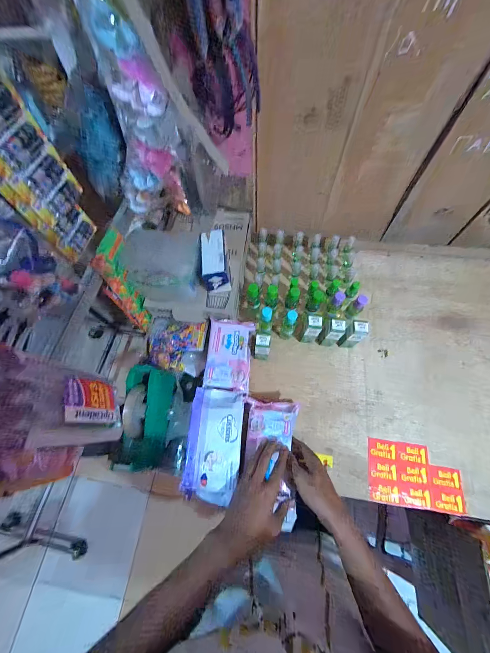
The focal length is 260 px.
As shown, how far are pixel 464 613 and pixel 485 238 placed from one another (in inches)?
34.41

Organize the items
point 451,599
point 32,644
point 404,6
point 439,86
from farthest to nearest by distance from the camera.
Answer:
point 32,644, point 451,599, point 439,86, point 404,6

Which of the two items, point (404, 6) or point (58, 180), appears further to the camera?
point (404, 6)

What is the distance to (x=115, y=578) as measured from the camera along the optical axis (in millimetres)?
1116

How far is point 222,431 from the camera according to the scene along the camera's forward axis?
0.471m

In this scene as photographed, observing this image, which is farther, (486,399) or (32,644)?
(32,644)

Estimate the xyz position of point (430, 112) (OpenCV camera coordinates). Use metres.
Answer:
(0.361, -0.416, 0.505)

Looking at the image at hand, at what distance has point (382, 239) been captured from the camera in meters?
0.787

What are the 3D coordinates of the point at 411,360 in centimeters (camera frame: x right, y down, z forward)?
(39.3, 8.0, 61.3)

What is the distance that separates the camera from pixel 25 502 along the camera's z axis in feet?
3.903

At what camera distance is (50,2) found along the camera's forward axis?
0.848 feet

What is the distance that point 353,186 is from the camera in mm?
660

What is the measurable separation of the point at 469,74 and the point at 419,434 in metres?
0.672

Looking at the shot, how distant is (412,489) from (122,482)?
1.182 metres

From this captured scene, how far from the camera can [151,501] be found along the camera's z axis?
3.919ft

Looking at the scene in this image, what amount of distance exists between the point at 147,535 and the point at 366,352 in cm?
124.7

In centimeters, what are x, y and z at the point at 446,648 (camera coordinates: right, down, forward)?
(45.4, 72.5, 58.4)

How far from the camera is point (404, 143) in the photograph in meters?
0.559

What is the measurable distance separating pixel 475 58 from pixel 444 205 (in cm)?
29.4

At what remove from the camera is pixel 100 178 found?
380mm

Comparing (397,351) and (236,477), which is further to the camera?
(397,351)

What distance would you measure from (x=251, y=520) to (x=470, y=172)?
83.2 centimetres

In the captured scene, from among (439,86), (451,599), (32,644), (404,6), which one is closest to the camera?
(404,6)
